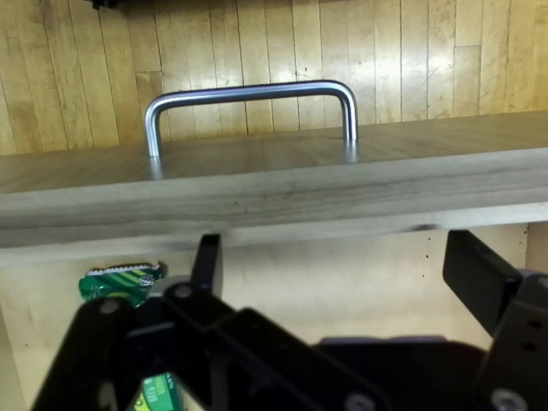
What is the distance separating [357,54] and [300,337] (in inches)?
31.16

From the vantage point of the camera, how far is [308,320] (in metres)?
0.278

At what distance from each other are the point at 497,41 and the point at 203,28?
2.098 feet

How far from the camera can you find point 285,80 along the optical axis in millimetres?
931

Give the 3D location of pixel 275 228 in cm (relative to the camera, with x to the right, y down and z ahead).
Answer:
(0.1, 0.8, 14.3)

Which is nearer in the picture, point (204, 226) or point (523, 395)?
point (523, 395)

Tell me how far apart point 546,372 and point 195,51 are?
0.923 metres

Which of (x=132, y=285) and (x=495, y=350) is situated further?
(x=132, y=285)

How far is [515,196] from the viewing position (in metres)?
0.149

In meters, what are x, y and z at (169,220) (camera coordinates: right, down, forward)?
(-0.036, 0.005, 0.141)

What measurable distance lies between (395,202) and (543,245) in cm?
16.1

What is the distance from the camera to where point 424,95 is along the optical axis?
95.6 centimetres

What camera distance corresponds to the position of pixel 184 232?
0.140 metres

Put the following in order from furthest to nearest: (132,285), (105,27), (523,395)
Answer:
(105,27) → (132,285) → (523,395)

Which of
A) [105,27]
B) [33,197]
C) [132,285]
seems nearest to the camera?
[33,197]

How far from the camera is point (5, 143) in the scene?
0.903 metres

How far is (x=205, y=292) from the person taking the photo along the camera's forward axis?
115 mm

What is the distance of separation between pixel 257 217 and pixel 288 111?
83.9cm

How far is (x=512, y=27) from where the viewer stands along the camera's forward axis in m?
0.932

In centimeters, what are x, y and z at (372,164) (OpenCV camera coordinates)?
(3.3, -1.4, 14.2)

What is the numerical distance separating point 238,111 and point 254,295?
72.6 cm

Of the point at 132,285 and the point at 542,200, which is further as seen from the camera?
the point at 132,285

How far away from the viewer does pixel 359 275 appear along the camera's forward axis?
10.75 inches
